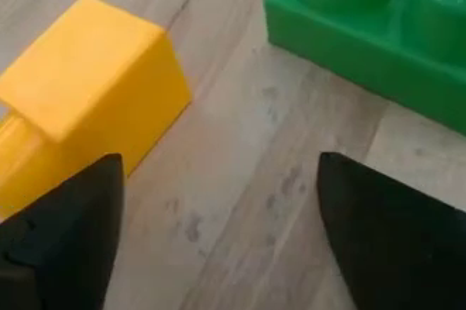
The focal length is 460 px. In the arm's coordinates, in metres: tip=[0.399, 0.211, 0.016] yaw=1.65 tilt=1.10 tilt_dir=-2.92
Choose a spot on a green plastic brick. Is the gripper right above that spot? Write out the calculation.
Green plastic brick: pixel (434, 26)
Where the gripper would land: (226, 190)
Offset right in the picture ~ 0.050 m
Offset up in the picture ~ 0.015 m
Picture right, in the arm's axes = (cos(yaw), sin(yaw)) = (cos(1.65), sin(1.65)) = (-0.079, 0.997)
Picture up, in the arm's axes = (-sin(yaw), cos(yaw)) = (-0.997, -0.079)
Move = offset right * picture right + offset up * picture up = 0.050 * (-0.079, 0.997) + 0.015 * (-0.997, -0.079) = (-0.019, 0.049) m
Target = tip + move = (0.399, 0.211) + (-0.019, 0.049) = (0.380, 0.260) m
Distance to move = sqrt((-0.019)**2 + 0.049**2) = 0.053 m
Lined up (within 0.02 m)? 0.053 >= 0.02, so no
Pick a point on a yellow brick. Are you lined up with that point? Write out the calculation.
Yellow brick: pixel (92, 89)
Where the gripper would land: (226, 190)
Offset right in the picture ~ -0.025 m
Offset up in the picture ~ 0.012 m
Picture right, in the arm's axes = (cos(yaw), sin(yaw)) = (cos(1.65), sin(1.65)) = (-0.079, 0.997)
Picture up, in the arm's axes = (-sin(yaw), cos(yaw)) = (-0.997, -0.079)
Move = offset right * picture right + offset up * picture up = -0.025 * (-0.079, 0.997) + 0.012 * (-0.997, -0.079) = (-0.010, -0.026) m
Target = tip + move = (0.399, 0.211) + (-0.010, -0.026) = (0.389, 0.185) m
Distance to move = sqrt((-0.010)**2 + (-0.026)**2) = 0.028 m
Lined up (within 0.02 m)? 0.028 >= 0.02, so no
